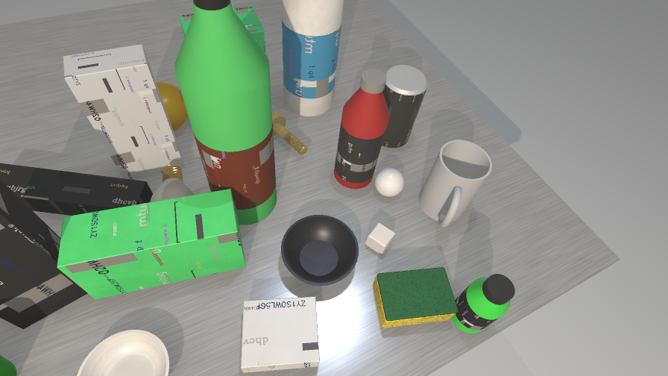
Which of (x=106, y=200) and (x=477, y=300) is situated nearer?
(x=477, y=300)

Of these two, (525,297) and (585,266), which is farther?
(585,266)

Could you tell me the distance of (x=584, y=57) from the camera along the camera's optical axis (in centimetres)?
199.1

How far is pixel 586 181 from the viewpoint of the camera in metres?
1.493

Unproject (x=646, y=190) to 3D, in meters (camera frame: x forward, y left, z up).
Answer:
(1.495, -1.216, -0.010)

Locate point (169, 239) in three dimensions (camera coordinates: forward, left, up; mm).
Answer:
(408, 175, -55)

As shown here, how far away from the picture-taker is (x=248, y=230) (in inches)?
20.78

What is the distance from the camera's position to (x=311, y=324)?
43.5 centimetres

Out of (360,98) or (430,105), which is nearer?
(360,98)

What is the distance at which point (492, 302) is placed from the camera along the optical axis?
0.412m

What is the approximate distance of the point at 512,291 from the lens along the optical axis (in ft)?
1.340

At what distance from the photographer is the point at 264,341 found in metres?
0.420

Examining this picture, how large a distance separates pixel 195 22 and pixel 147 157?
27.5cm

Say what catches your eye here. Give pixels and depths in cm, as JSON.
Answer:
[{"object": "mug", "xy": [451, 184], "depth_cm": 49.7}, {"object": "box", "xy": [151, 243], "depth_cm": 40.4}, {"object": "bottle", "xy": [361, 131], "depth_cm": 48.4}, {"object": "bolt", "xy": [285, 133], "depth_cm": 60.2}]

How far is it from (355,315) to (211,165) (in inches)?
9.85

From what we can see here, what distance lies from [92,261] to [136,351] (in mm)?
114

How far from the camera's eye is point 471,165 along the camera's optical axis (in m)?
0.542

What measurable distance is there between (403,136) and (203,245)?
35.1 centimetres
